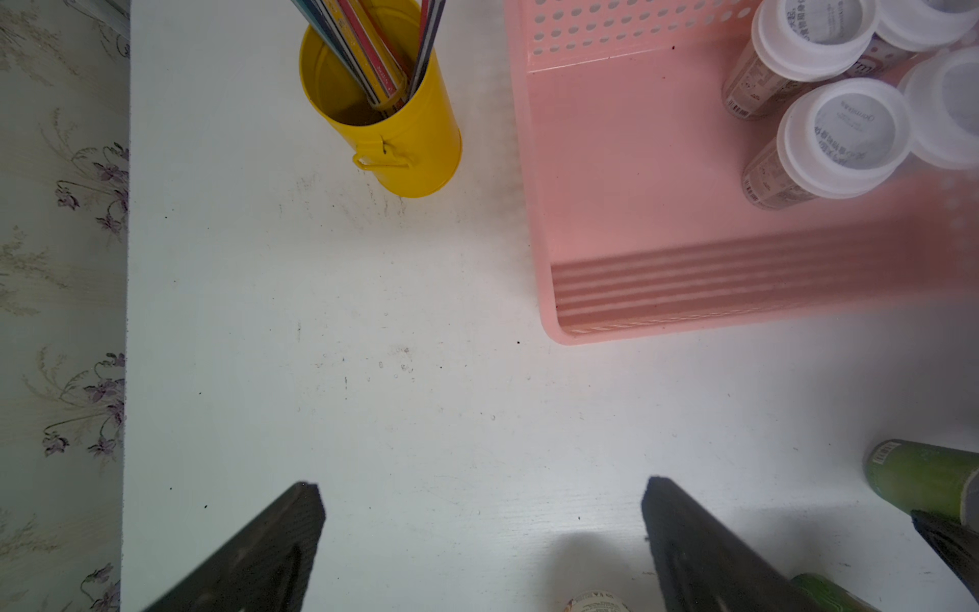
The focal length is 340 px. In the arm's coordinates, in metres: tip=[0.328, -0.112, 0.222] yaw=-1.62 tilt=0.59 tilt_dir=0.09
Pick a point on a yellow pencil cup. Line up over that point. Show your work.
Yellow pencil cup: pixel (423, 143)
Spot straight below the gripper: (506, 392)
Gap right in the picture ≈ -0.058 m
Gap up in the picture ≈ 0.178 m
Picture right, in the arm's axes = (cos(yaw), sin(yaw)) = (cos(-1.62), sin(-1.62)) = (-0.049, -0.999)
Picture up, in the arm's axes = (-sin(yaw), cos(yaw)) = (0.999, -0.049)
Move = gap right × picture right + gap up × picture up = -0.058 × (-0.049, -0.999) + 0.178 × (0.999, -0.049) = (0.181, 0.049) m
New position = tip + move = (0.328, -0.112) + (0.181, 0.049) = (0.509, -0.063) m
Length of the move = √(0.181² + 0.049²) = 0.188 m
Lined up before the move (within 0.02 m)? 0.188 ≥ 0.02, so no
